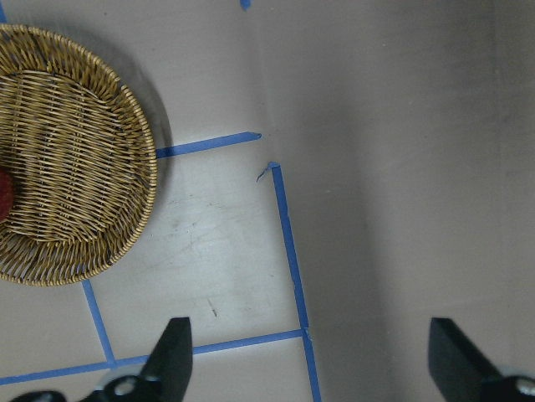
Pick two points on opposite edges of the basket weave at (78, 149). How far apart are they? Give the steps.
True size: about 22.8 cm
Edges: (78, 44), (78, 280)
Apparent size = 280 - 44 = 236 px
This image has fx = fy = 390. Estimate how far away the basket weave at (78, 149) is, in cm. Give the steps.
Distance from the camera = focal length * true size / apparent size = 390 * 22.8 / 236 = 37.7 cm
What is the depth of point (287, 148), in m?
0.405
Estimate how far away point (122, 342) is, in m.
0.463
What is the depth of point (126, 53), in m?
0.376
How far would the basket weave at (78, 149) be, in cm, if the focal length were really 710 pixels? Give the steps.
Distance from the camera = focal length * true size / apparent size = 710 * 22.8 / 236 = 68.6 cm
